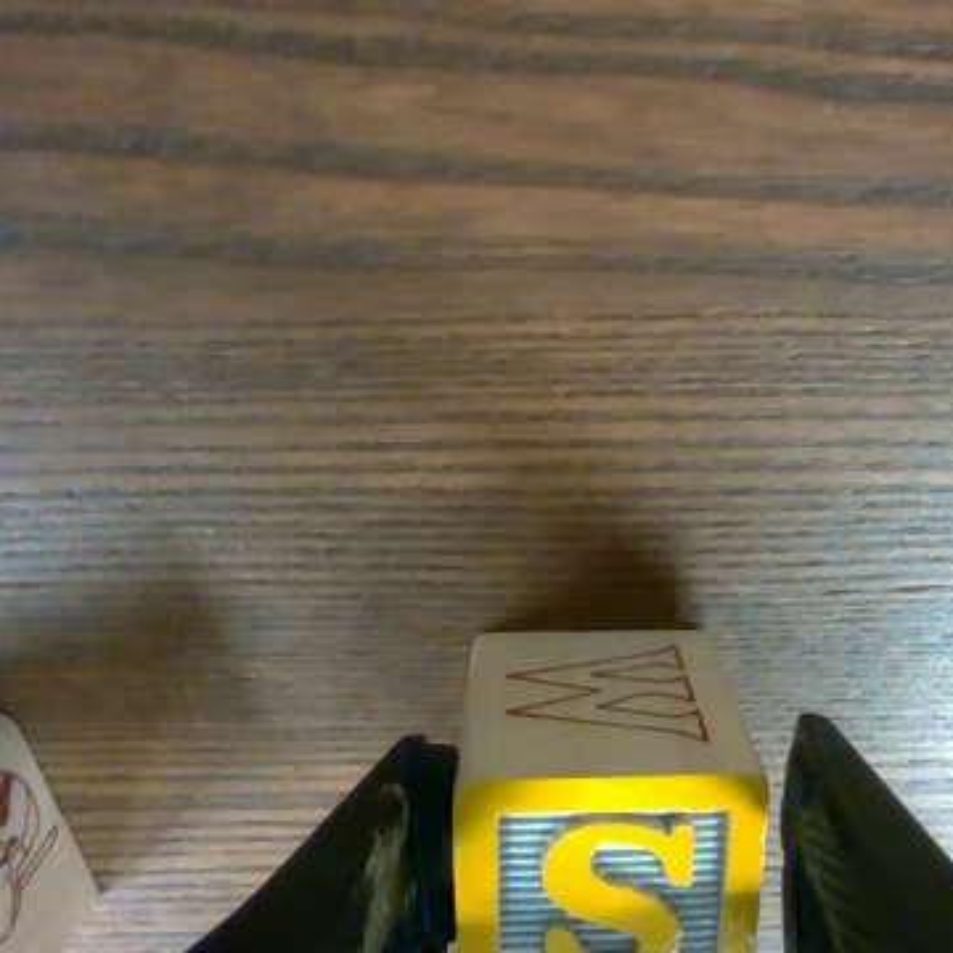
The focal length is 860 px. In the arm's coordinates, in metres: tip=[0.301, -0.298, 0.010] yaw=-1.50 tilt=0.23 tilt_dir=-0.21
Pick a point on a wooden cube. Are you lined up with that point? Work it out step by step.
Wooden cube: pixel (610, 782)
Going straight down, the gripper lands at: (583, 781)
Error right in the image ~ 0.002 m
Error up in the image ~ 0.009 m
Image right, in the arm's axes = (cos(yaw), sin(yaw)) = (cos(-1.50), sin(-1.50)) = (0.071, -0.997)
Image up, in the arm's axes = (-sin(yaw), cos(yaw)) = (0.997, 0.071)
Move = error right * image right + error up * image up = 0.002 * (0.071, -0.997) + 0.009 * (0.997, 0.071) = (0.009, -0.001) m
Target = tip + move = (0.301, -0.298) + (0.009, -0.001) = (0.310, -0.299) m
Distance to move = sqrt(0.009**2 + (-0.001)**2) = 0.009 m
Lined up (within 0.02 m)? 0.009 < 0.02, so yes
